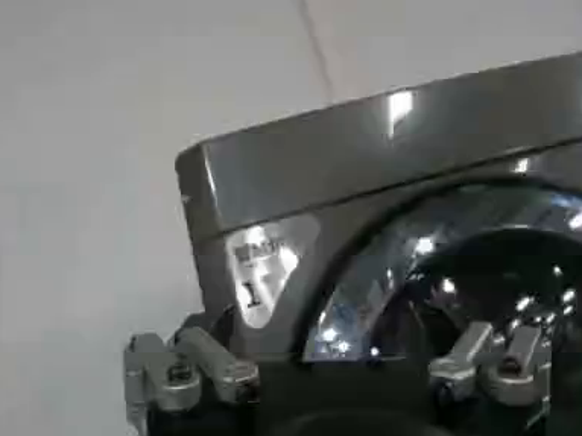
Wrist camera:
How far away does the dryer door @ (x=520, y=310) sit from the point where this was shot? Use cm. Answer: about 64.3 cm
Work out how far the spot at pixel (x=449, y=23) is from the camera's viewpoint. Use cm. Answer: about 159.2 cm
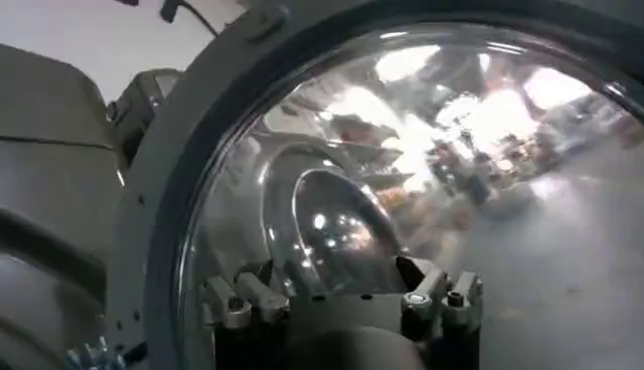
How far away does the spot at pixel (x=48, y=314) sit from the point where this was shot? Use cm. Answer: about 29.1 cm
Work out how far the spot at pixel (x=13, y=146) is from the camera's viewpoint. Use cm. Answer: about 34.0 cm
